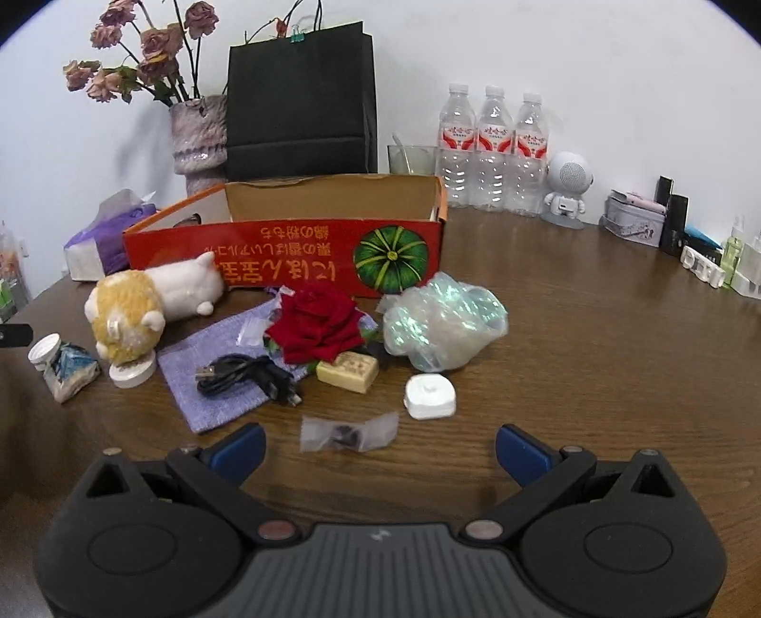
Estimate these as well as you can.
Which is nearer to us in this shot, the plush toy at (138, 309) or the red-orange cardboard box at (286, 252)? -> The plush toy
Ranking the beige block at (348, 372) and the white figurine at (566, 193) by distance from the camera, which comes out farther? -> The white figurine
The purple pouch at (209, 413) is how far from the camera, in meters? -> ~0.181 m
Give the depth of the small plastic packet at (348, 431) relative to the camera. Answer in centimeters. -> ~16.7 cm
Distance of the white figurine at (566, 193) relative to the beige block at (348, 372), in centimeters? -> ~53.2 cm
